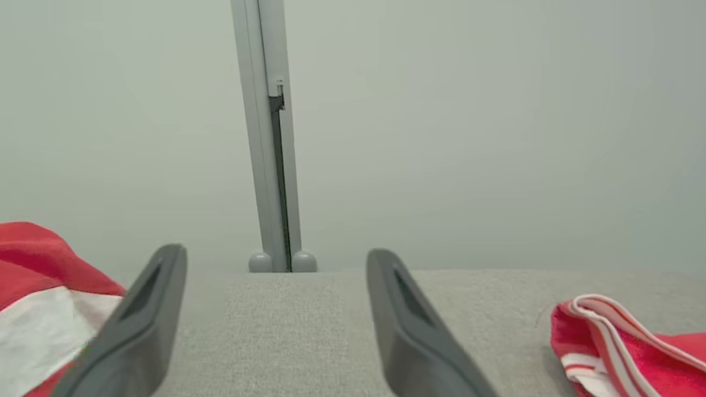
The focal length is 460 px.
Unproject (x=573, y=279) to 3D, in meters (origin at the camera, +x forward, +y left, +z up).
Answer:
(0.417, -0.186, -0.070)

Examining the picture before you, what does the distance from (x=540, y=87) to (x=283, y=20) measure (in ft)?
1.102

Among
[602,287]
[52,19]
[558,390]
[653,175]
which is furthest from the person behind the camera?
[653,175]

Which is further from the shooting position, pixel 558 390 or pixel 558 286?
pixel 558 286

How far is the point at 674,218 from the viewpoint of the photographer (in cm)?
68.9

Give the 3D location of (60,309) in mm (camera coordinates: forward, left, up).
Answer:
(197, 140, -52)

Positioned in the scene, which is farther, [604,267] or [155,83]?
[604,267]

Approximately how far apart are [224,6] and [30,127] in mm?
358

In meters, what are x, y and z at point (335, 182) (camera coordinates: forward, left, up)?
(0.675, 0.027, 0.023)

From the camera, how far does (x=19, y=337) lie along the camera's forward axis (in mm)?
178

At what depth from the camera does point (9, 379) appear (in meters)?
0.171

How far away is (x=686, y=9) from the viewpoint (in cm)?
59.7

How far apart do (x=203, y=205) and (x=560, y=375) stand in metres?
0.545

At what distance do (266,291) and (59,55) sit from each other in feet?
1.624

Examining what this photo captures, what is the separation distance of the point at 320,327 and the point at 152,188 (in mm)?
460

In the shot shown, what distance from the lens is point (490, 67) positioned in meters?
0.620

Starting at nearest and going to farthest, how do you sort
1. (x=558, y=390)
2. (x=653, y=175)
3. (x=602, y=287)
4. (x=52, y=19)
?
(x=558, y=390) < (x=602, y=287) < (x=52, y=19) < (x=653, y=175)

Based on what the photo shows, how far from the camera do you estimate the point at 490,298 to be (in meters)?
0.380

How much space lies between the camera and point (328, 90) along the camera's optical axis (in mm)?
630

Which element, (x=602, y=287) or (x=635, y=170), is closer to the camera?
(x=602, y=287)

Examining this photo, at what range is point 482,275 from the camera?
1.399 ft

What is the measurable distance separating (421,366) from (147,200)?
0.693 meters

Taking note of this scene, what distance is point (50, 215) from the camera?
2.269ft
